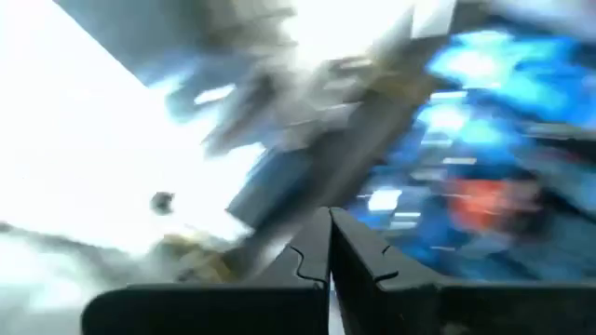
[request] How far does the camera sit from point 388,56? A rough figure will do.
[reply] 5 feet
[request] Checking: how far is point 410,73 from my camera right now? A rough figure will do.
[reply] 5 feet
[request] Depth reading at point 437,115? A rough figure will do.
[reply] 5 feet
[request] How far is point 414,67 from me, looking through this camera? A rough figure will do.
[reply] 5 feet
